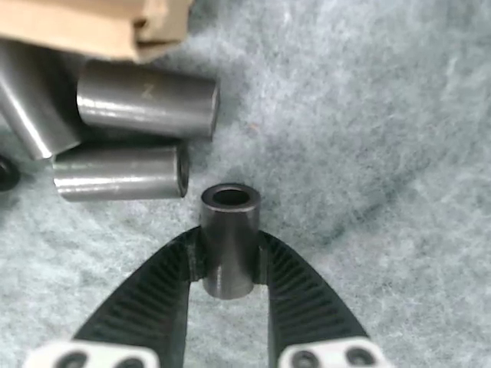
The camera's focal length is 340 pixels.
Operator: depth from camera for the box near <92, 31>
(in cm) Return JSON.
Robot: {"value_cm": 5.6}
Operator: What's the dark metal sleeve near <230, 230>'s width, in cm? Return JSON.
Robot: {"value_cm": 1.8}
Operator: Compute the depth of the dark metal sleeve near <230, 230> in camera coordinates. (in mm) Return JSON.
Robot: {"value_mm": 101}
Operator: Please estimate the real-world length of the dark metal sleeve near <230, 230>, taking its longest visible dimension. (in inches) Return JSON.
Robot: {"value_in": 1.5}
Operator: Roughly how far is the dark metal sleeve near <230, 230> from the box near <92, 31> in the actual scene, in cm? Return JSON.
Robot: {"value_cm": 6.2}
